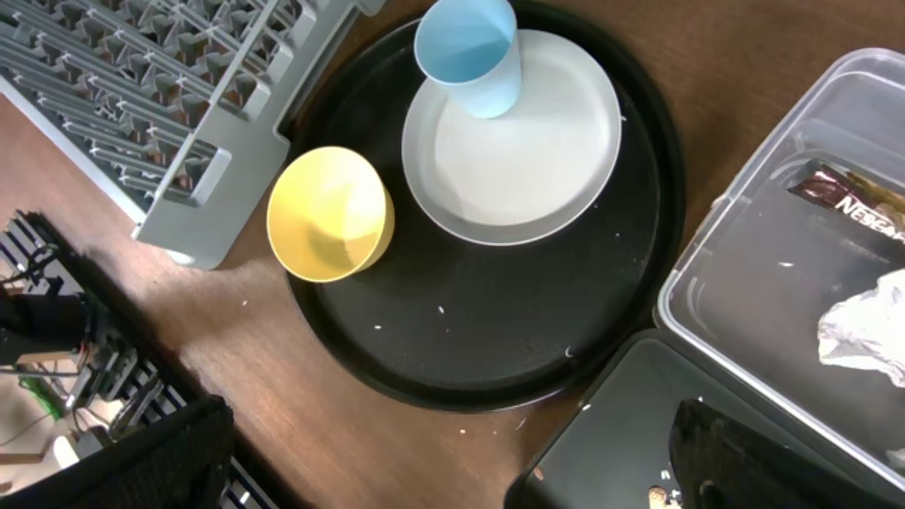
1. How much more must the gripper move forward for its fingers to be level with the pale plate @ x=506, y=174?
Close to 32.4 cm.
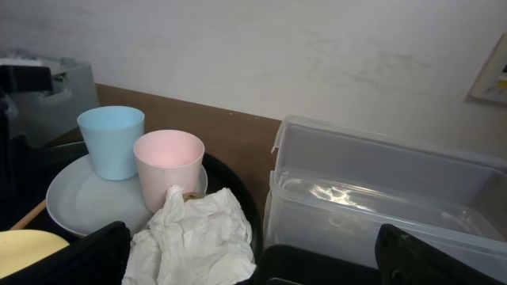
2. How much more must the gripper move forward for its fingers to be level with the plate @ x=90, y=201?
Close to 18.3 cm.
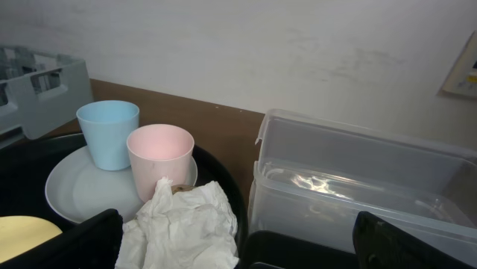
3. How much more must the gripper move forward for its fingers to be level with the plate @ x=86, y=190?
Close to 18.4 cm.
